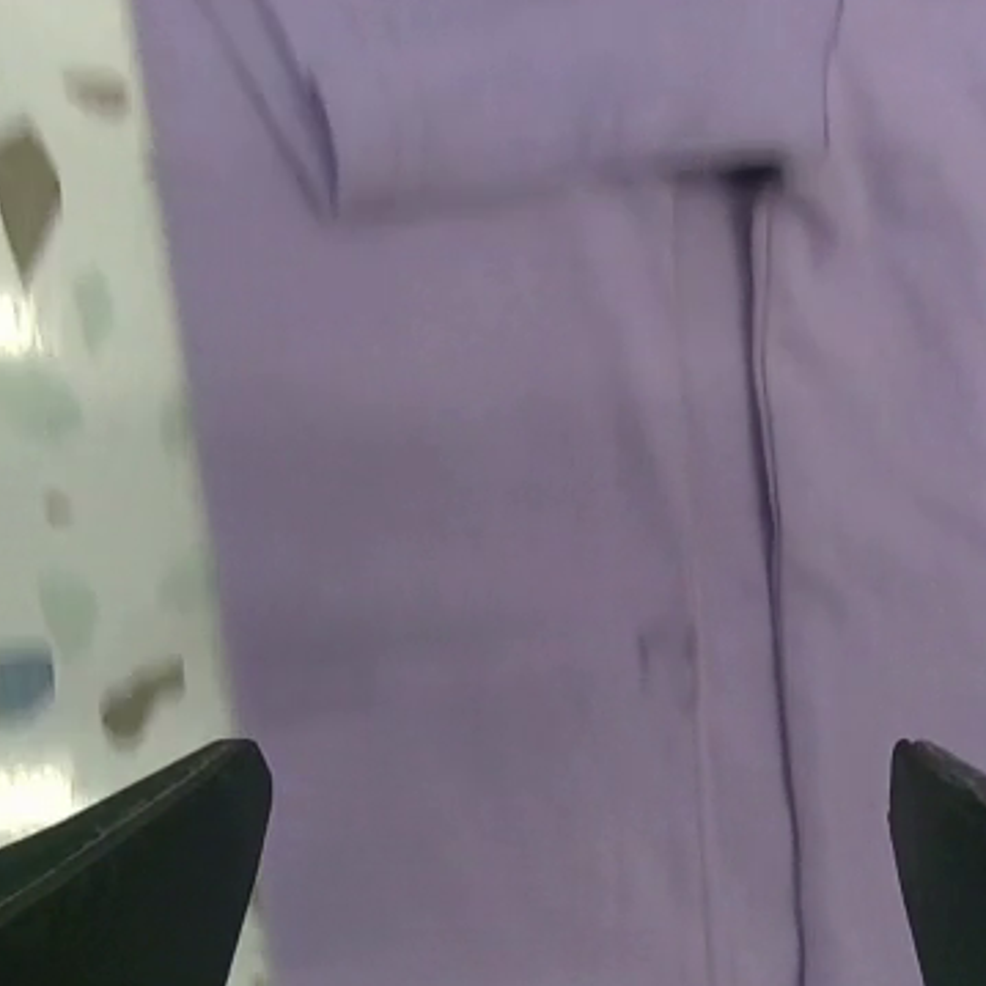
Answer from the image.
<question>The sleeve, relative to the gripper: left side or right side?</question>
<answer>Left.</answer>
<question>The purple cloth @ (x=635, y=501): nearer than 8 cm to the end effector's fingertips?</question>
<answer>No.</answer>
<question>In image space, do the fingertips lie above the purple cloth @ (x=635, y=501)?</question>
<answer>No.</answer>
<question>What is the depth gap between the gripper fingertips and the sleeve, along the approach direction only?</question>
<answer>Approximately 14.3 cm.</answer>
